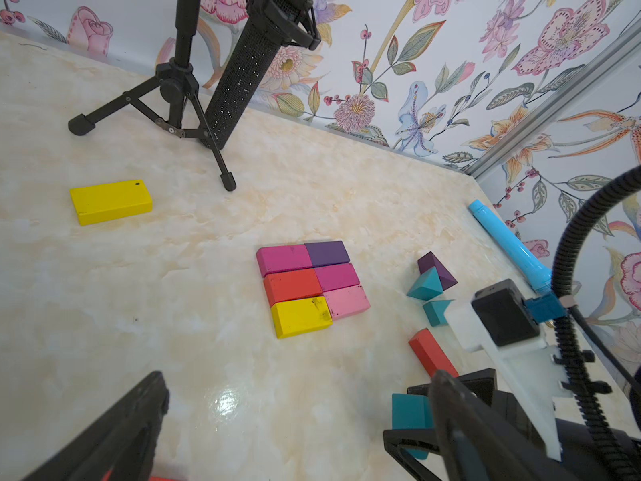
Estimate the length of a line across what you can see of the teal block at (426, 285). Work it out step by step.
Actual span ≈ 4.9 cm
Edge pixels: (408, 295), (439, 279)
Apparent span = √((439 − 408)² + (295 − 279)²) = 35 px
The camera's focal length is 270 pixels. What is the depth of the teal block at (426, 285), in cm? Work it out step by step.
Distance = focal length × actual span / apparent span = 270 × 4.9 / 35 = 37.8 cm
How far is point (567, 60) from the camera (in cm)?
57.5
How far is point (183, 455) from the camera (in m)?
0.19
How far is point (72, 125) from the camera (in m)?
0.28
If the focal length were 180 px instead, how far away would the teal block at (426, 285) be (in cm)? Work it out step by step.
Distance = focal length × actual span / apparent span = 180 × 4.9 / 35 = 25.2 cm
